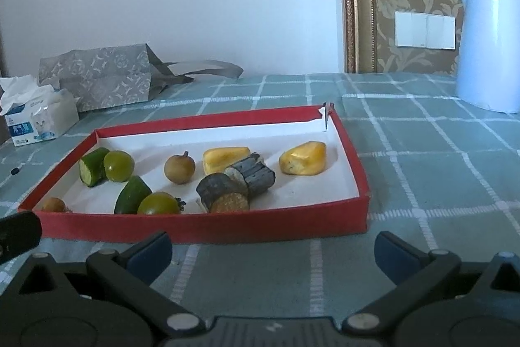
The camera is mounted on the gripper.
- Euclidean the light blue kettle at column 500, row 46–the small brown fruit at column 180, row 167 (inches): 21
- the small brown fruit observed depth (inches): 11
